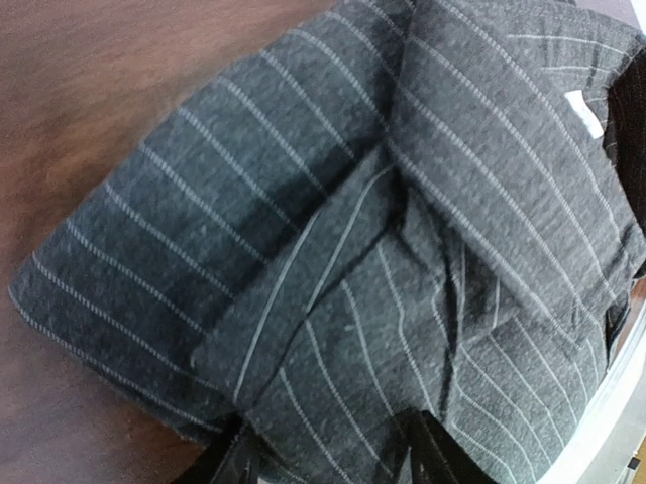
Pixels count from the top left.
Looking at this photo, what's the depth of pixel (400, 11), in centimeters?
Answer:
7.6 cm
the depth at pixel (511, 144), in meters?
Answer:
0.070 m
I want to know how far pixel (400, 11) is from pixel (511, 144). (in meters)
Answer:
0.047 m
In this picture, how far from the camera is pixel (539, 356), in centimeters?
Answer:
10.6 cm
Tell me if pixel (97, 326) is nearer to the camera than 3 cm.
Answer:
no
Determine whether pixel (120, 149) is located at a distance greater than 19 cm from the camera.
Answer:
no
